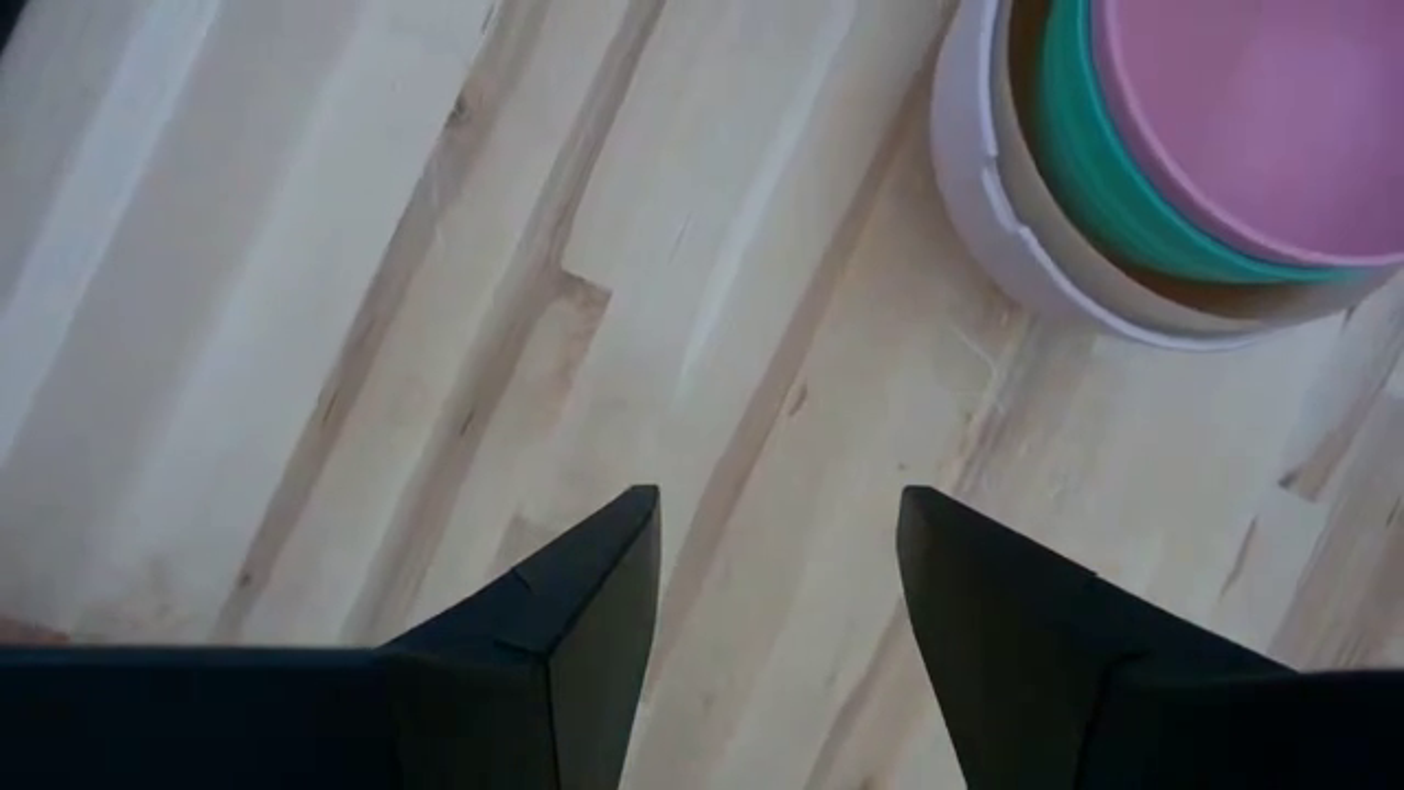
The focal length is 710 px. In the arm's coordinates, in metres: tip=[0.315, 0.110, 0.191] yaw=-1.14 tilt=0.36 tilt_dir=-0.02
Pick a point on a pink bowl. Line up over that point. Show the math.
Pink bowl: at (1295, 110)
Going straight down, the gripper lands at: (658, 436)
Offset right in the picture ~ 0.192 m
Offset up in the picture ~ 0.109 m
Picture right, in the arm's axes = (cos(yaw), sin(yaw)) = (cos(-1.14), sin(-1.14)) = (0.418, -0.909)
Picture up, in the arm's axes = (-sin(yaw), cos(yaw)) = (0.909, 0.418)
Move = offset right * picture right + offset up * picture up = 0.192 * (0.418, -0.909) + 0.109 * (0.909, 0.418) = (0.179, -0.129) m
New position = tip + move = (0.315, 0.110) + (0.179, -0.129) = (0.494, -0.019) m
Length of the move = sqrt(0.179**2 + (-0.129)**2) = 0.221 m
Already lined up (within 0.02 m)? 0.221 >= 0.02, so no
